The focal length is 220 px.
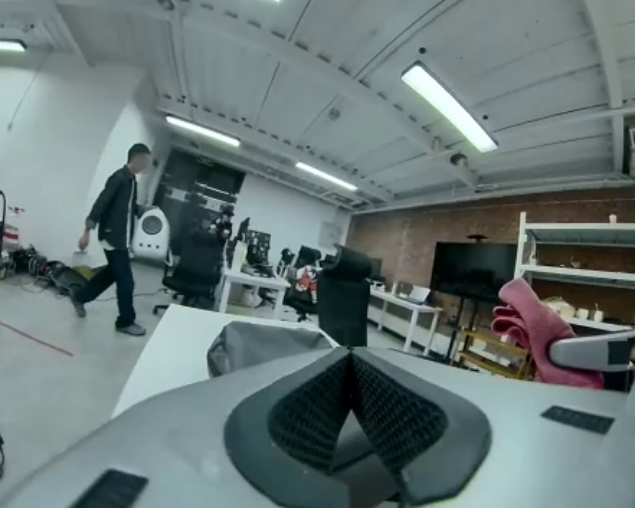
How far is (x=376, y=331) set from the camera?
12.418 feet

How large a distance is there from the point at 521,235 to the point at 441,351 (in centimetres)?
197.6

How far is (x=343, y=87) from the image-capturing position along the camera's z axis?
5.800 feet

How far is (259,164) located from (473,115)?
4281mm

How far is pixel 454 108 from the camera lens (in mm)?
1357

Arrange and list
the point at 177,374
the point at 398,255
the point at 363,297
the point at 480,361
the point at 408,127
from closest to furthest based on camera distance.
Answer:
the point at 177,374 < the point at 363,297 < the point at 480,361 < the point at 408,127 < the point at 398,255

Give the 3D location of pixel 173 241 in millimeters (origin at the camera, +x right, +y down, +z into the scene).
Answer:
(-3265, -262, 4582)

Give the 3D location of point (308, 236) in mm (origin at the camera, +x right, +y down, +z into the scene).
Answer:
(-217, -425, 5388)

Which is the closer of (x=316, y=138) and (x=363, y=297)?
(x=363, y=297)

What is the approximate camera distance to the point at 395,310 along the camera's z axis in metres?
3.79

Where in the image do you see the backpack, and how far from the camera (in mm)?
[265,344], 464 mm

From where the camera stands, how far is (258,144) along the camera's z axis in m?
3.46

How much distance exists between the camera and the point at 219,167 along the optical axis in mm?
4756

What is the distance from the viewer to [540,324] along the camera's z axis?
5.56 inches

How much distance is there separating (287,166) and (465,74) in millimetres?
3672

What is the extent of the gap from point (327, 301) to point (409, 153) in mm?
2866

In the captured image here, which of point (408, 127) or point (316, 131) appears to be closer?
point (408, 127)

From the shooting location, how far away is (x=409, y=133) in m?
2.14
